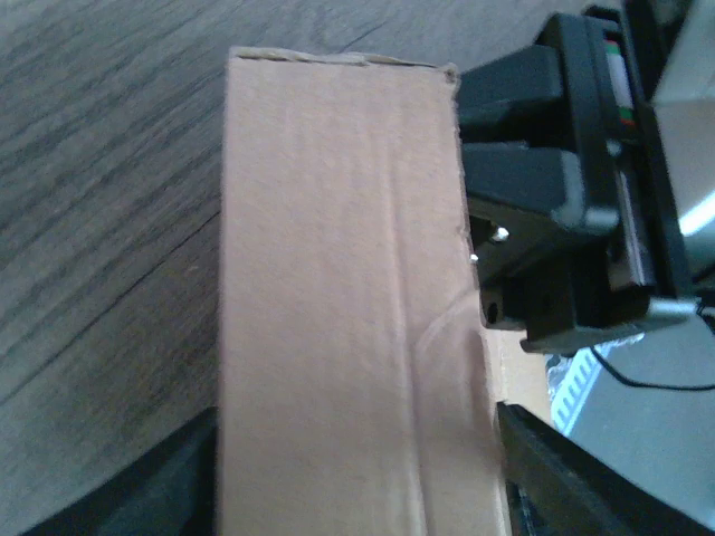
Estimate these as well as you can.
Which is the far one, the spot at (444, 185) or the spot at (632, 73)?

the spot at (632, 73)

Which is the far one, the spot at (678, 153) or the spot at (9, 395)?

the spot at (9, 395)

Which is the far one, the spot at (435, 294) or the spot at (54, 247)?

the spot at (54, 247)

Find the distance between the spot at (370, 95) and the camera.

0.095 meters

